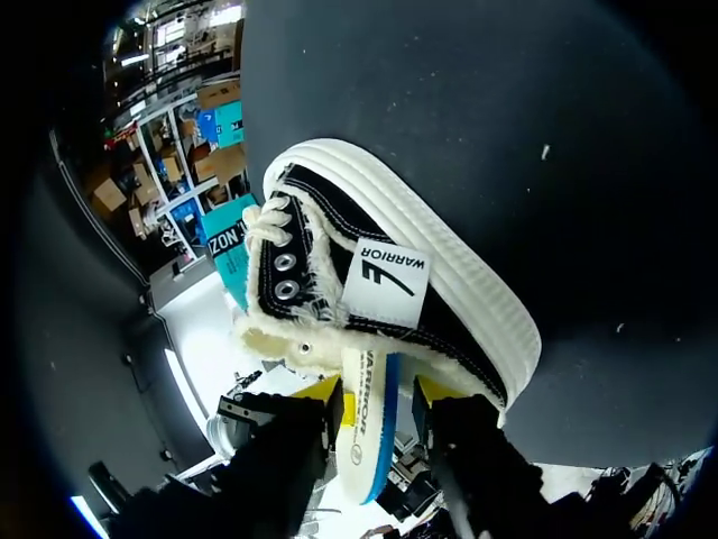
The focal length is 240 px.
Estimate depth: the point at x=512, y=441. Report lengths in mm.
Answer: 165 millimetres
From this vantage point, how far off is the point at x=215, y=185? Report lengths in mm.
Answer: 2244 millimetres
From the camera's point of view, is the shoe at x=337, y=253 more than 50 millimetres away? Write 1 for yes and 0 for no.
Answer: 1
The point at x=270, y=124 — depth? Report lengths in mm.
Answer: 233 millimetres
